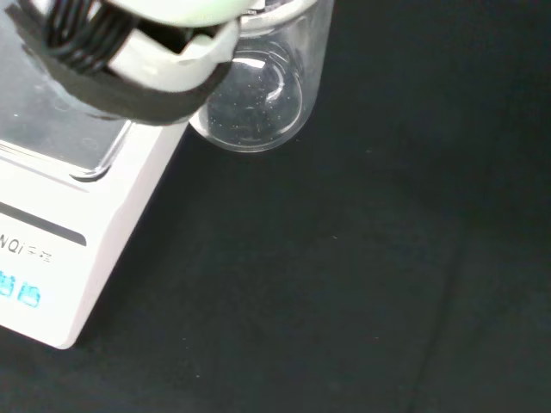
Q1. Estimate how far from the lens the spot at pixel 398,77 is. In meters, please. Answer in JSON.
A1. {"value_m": 0.424}

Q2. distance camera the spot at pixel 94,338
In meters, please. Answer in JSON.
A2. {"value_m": 0.324}

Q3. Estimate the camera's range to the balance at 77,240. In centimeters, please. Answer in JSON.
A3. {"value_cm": 29.5}

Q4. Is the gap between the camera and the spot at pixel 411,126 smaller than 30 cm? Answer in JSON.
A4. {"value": false}

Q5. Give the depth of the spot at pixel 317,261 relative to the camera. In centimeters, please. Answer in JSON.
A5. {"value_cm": 36.1}

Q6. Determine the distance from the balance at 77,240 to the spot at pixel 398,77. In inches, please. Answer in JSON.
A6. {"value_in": 10.8}

